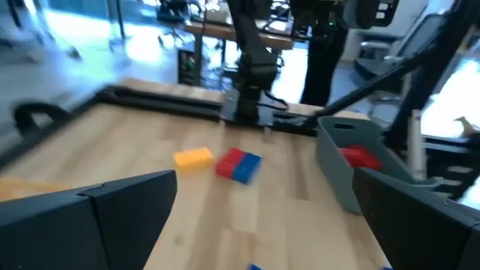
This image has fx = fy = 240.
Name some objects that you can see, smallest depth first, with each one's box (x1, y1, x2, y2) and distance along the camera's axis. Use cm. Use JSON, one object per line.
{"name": "wooden desk", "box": [0, 79, 386, 270], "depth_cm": 36.7}
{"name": "blue block", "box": [232, 153, 262, 184], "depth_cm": 41.3}
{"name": "red block", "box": [215, 148, 245, 178], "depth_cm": 41.9}
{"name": "yellow block", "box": [173, 147, 214, 170], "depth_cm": 43.2}
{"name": "red block", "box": [340, 146, 381, 170], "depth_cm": 47.8}
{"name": "gray plastic bin", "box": [316, 117, 435, 214], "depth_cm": 51.3}
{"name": "office chair", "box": [352, 14, 448, 118], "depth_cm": 221.2}

